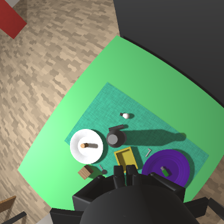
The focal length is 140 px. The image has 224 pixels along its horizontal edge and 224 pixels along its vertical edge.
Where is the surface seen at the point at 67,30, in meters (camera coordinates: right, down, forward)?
(-0.705, -1.268, 1.892)

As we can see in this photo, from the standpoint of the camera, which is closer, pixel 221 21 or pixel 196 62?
pixel 221 21

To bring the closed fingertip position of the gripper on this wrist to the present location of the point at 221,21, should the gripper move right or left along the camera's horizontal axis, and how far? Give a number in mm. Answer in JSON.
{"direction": "right", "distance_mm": 295}

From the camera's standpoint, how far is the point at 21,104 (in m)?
1.814

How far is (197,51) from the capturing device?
0.446m

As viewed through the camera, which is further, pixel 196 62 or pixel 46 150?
pixel 46 150

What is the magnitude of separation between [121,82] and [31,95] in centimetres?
166.9

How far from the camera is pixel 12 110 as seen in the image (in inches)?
72.12

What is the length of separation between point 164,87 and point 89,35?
163.1cm

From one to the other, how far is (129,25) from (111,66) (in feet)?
0.743

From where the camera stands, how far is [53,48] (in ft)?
6.148

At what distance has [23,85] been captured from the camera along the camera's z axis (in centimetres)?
186.2

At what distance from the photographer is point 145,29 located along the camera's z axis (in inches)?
21.45

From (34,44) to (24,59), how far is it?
31.7cm

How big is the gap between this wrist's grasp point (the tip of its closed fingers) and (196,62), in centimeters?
57.0

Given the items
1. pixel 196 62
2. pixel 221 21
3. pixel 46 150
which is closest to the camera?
pixel 221 21

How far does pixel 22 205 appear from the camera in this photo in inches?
61.90

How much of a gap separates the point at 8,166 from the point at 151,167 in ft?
7.251

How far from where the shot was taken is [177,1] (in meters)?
0.311

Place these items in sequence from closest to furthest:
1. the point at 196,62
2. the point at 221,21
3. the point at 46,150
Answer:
the point at 221,21 < the point at 196,62 < the point at 46,150

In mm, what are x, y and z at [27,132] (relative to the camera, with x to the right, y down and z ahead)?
(-1185, 287, 1722)

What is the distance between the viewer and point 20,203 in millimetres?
1583

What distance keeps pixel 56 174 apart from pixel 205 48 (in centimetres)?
85.5

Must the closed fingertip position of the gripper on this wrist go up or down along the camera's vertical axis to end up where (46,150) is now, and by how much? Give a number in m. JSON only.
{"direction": "down", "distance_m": 0.130}

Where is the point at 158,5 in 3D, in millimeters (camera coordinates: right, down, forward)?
(158, -370, 377)
